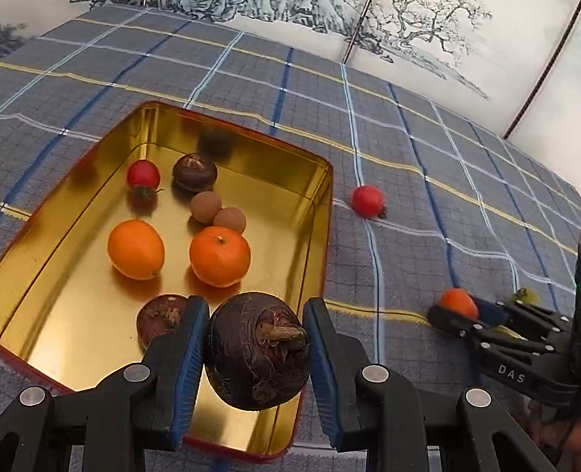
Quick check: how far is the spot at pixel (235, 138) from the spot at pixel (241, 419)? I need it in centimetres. It comes to 22.1 centimetres.
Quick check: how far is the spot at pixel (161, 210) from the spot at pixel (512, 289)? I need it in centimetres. It comes to 38.0 centimetres.
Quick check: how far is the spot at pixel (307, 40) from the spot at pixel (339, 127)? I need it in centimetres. It comes to 40.3 centimetres.
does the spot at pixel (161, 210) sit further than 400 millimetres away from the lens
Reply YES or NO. NO.
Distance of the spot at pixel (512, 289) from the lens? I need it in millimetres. Depth: 347 millimetres.
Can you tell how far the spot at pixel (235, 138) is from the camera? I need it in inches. It's roughly 11.5 inches from the lens.
